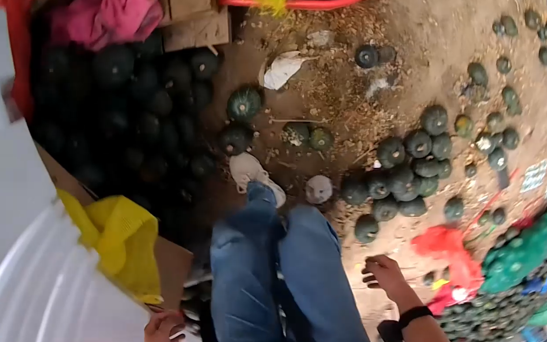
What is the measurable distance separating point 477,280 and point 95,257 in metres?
1.655

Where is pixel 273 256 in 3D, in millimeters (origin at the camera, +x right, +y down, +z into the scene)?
(-3, 189, 584)

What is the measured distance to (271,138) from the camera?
2.927 ft

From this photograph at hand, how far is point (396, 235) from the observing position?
1084 millimetres

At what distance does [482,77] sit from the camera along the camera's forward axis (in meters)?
0.762

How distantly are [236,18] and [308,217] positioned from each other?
0.617 meters

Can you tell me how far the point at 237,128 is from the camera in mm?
842

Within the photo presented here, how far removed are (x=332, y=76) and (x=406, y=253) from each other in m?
0.895

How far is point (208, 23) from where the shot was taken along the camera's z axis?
0.628 m

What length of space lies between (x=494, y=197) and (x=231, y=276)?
1340 millimetres

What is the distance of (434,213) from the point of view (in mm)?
1068

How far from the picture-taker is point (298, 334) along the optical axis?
410 millimetres

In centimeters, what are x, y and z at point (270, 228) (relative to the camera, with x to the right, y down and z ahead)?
(-0.8, 13.9, 64.6)

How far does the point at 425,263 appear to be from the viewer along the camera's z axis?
114.2cm

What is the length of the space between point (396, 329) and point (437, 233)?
2.854 feet

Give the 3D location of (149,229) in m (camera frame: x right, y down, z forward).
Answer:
(-0.285, 0.129, 0.564)

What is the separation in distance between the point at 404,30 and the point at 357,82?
256 millimetres

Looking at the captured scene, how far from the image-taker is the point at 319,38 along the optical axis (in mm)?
771
